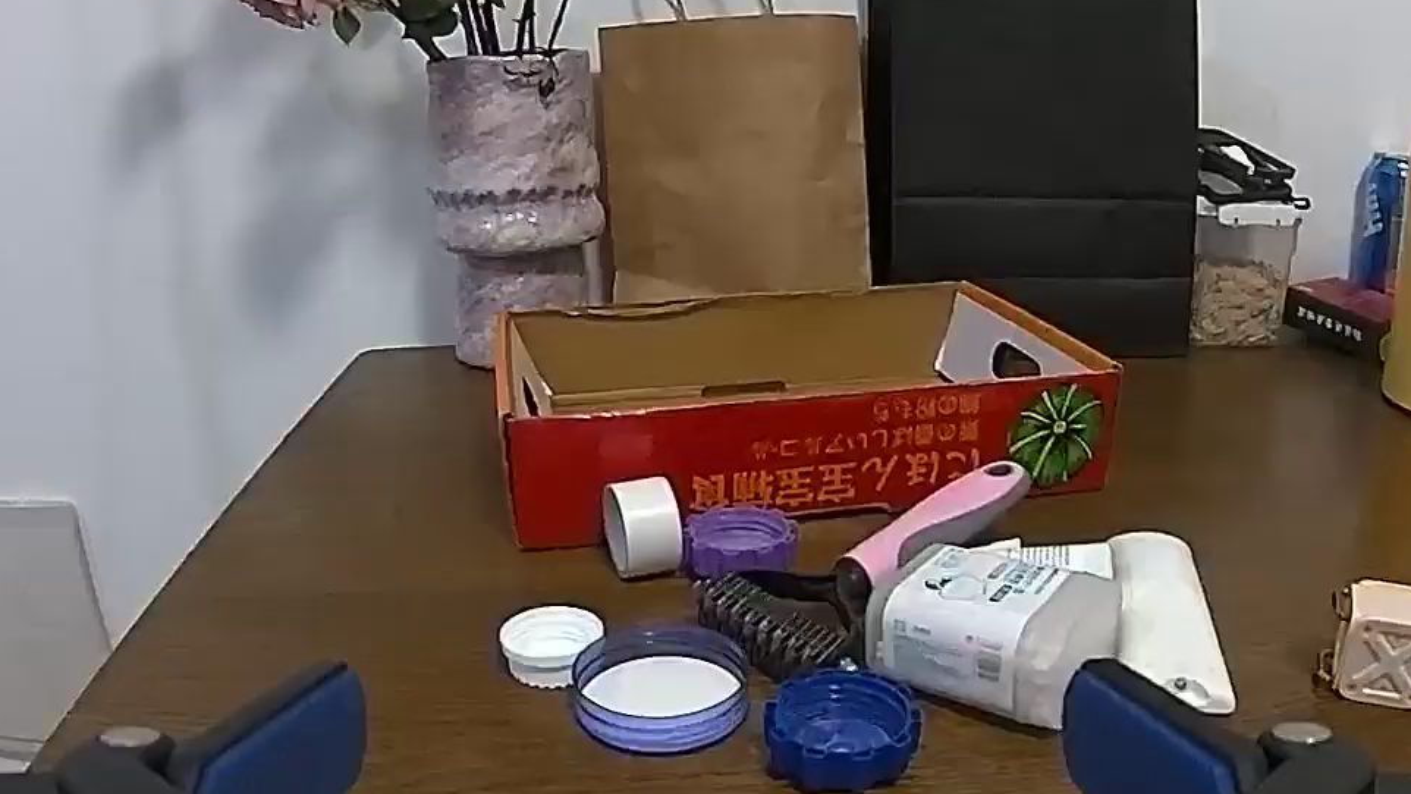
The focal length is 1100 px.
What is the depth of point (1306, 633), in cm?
43.1
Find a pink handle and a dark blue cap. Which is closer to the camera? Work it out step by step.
Pink handle: at (980, 496), depth: about 48.5 cm
Dark blue cap: at (833, 728), depth: about 36.6 cm
Compare the depths: 36.6 < 48.5
Answer: dark blue cap
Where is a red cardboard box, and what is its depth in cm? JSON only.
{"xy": [800, 404], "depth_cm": 53.4}
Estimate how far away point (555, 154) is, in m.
0.783
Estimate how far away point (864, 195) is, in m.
0.848
